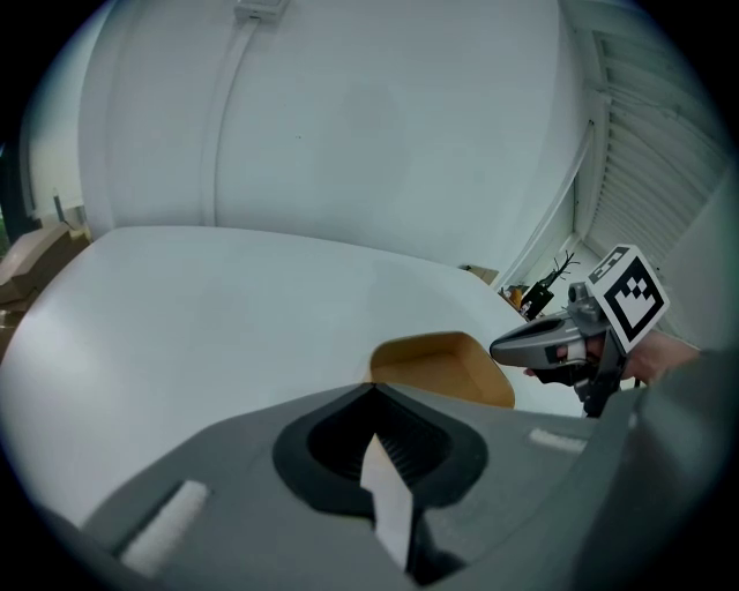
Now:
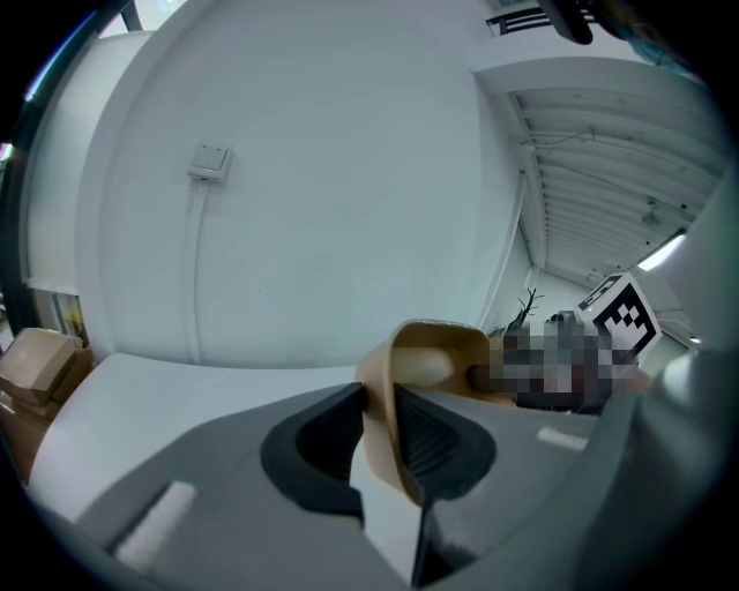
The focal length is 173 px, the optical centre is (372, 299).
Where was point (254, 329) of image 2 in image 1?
[284, 189]
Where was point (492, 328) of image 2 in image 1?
[518, 282]
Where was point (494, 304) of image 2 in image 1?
[527, 259]
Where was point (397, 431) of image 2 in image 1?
on the gripper
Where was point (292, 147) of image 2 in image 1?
out of view
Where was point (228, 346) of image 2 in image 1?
[248, 209]
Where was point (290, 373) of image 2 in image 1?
[321, 246]
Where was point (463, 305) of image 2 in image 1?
[505, 240]
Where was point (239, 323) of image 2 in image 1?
[267, 179]
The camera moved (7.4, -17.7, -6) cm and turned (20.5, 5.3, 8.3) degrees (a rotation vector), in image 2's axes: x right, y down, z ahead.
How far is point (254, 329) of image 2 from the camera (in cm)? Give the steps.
Match in image 1: (284, 189)
Lens distortion: too large to triangulate
Depth ≈ 43.4 cm
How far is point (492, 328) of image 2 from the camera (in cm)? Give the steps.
Match in image 1: (518, 282)
Lens distortion: too large to triangulate
Depth ≈ 264.6 cm
